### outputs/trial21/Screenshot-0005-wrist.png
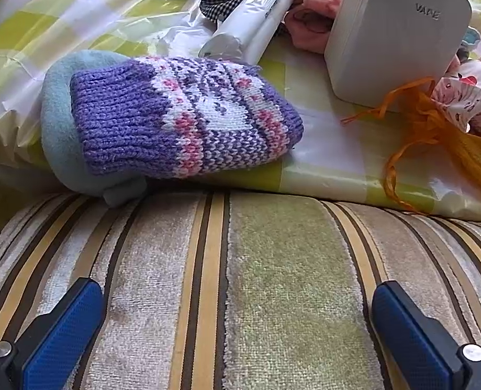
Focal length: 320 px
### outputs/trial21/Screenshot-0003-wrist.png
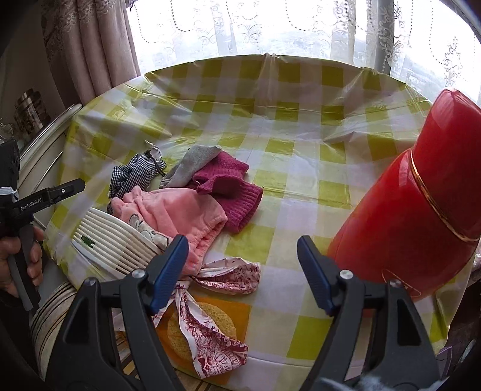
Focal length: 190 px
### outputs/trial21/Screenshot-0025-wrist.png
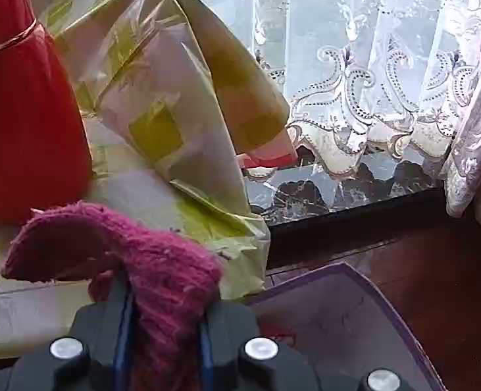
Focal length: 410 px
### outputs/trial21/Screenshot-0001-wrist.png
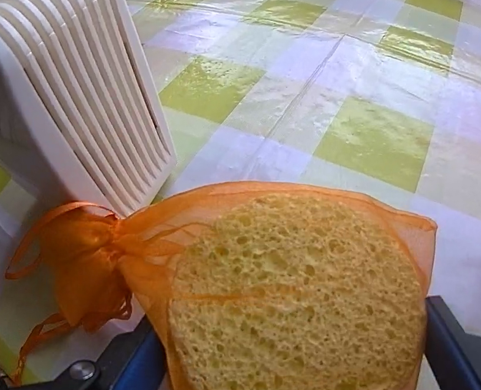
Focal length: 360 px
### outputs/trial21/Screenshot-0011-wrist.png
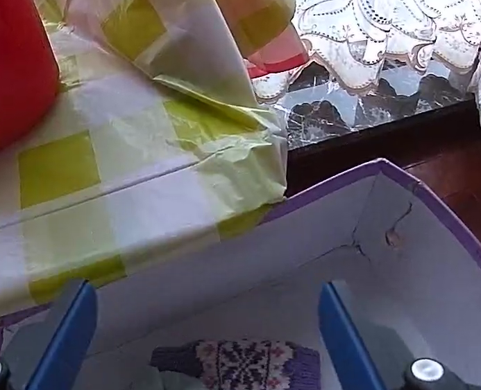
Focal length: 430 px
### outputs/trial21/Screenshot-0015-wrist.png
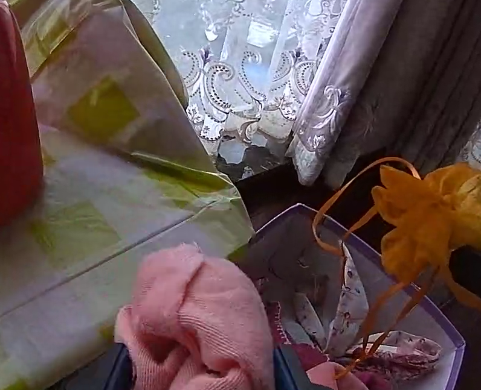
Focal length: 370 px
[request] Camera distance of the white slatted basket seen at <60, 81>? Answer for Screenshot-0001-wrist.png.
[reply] about 9.7 cm
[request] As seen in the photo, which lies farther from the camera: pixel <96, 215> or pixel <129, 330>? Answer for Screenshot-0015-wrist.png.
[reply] pixel <96, 215>
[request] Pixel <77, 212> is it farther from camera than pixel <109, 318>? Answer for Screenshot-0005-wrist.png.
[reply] yep
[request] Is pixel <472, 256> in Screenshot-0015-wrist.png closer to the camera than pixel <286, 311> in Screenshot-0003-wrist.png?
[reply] yep
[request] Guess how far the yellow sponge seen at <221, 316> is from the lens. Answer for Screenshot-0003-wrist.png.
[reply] about 16.7 cm
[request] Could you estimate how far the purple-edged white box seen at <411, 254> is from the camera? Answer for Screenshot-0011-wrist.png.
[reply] about 32.1 cm
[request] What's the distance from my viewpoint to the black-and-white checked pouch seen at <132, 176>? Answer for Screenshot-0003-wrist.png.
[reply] about 28.6 cm
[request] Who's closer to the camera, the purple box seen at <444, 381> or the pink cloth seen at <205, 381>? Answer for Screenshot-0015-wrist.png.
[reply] the pink cloth
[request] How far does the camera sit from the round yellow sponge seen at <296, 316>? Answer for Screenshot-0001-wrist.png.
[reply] about 9.4 cm
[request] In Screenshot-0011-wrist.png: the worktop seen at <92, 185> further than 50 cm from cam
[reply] nope
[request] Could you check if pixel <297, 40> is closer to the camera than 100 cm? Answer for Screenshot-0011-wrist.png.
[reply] yep
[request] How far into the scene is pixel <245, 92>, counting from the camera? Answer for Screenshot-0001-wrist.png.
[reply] about 22.1 cm
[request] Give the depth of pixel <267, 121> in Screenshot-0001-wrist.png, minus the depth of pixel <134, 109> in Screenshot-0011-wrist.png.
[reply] -9.8 cm
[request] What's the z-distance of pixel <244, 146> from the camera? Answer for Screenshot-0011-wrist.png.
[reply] about 26.9 cm
